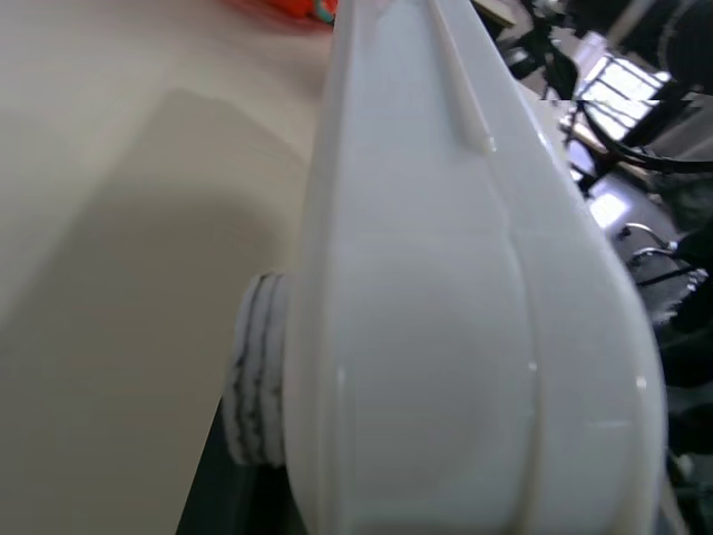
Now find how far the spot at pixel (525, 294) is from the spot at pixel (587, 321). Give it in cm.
The distance is about 0.9 centimeters.

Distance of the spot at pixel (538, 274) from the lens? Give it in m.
0.064 meters.

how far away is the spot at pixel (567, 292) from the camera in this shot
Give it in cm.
Approximately 6.3 centimeters.

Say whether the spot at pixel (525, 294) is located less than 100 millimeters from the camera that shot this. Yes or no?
yes

